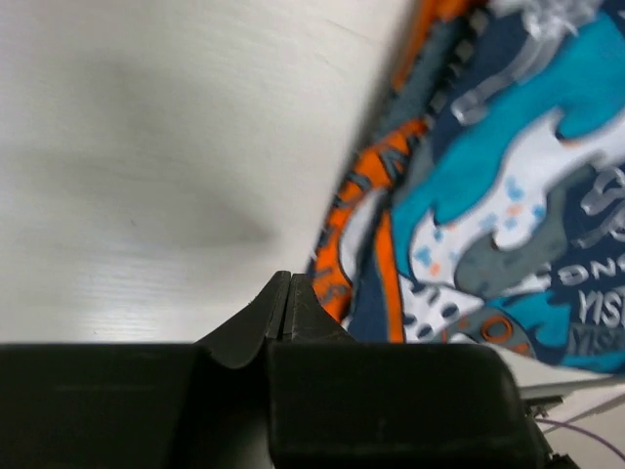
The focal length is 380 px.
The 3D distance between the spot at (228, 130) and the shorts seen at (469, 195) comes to 3.9 inches.
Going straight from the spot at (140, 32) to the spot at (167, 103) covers 0.8 inches.
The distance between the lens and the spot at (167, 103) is 4.4 inches.
